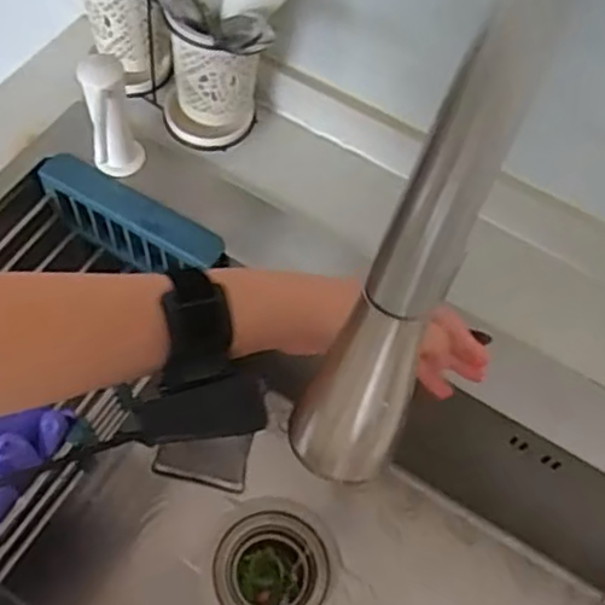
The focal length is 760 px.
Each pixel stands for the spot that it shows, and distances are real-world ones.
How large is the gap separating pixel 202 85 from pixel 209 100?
0.85 inches

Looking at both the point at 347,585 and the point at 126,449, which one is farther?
the point at 126,449

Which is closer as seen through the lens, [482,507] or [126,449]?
[482,507]

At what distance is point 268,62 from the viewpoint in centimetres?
70.6

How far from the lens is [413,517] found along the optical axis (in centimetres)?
76.6

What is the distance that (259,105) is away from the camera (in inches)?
29.41

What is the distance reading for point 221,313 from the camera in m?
0.412

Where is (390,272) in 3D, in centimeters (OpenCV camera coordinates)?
(3.2, -1.1, 27.8)

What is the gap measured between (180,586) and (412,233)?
0.617 metres

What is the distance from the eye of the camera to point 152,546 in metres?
0.812

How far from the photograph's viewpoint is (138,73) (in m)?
0.716

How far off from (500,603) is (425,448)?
156 millimetres

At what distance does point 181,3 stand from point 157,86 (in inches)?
5.31

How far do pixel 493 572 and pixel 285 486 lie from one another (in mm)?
217

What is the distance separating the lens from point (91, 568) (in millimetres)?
807

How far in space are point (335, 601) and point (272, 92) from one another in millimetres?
498

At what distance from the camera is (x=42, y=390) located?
39.4cm

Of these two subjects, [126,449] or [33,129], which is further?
[126,449]

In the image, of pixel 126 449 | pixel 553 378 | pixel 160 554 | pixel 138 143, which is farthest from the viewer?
pixel 126 449

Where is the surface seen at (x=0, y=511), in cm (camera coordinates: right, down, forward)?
(-22.2, 15.3, 55.8)

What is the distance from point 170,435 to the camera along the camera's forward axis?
0.428m

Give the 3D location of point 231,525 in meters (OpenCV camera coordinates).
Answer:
(-0.071, 0.222, 0.760)

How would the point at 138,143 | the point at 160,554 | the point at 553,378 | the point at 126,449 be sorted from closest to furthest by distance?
the point at 553,378 → the point at 138,143 → the point at 160,554 → the point at 126,449
